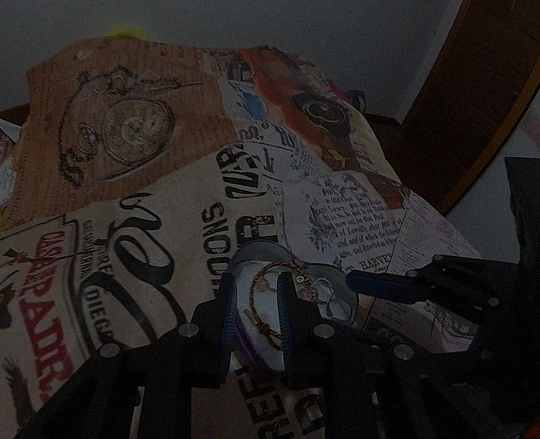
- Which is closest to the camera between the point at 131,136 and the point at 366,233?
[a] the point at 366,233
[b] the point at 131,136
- a
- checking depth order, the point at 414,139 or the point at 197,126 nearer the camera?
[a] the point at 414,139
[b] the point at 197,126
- b
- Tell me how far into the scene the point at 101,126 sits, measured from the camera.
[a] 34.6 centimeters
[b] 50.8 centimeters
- a
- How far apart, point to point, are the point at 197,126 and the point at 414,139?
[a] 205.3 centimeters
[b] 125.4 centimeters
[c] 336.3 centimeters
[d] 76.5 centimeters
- a
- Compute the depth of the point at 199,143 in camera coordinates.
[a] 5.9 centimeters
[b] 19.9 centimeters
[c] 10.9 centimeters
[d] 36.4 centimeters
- d
